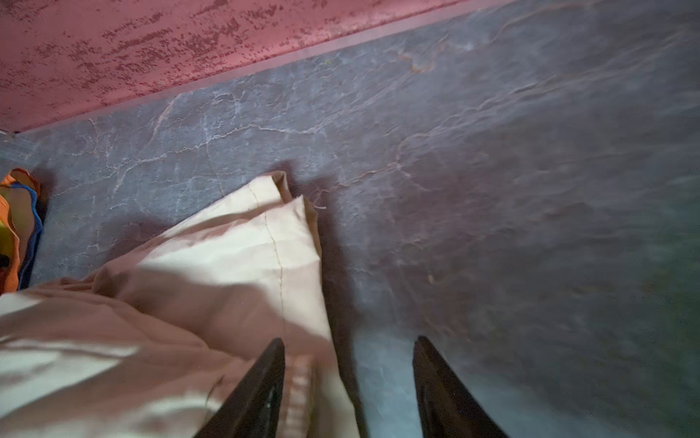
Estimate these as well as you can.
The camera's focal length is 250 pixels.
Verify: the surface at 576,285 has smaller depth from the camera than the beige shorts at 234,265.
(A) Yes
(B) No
A

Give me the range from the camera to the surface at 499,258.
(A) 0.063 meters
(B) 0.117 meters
B

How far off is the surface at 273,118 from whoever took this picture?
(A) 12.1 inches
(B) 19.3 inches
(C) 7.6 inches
C

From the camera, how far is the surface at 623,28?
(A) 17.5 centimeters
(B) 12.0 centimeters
B

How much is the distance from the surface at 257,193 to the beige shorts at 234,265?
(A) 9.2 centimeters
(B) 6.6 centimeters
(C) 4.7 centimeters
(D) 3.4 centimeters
C

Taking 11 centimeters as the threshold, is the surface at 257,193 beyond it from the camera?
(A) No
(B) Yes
B

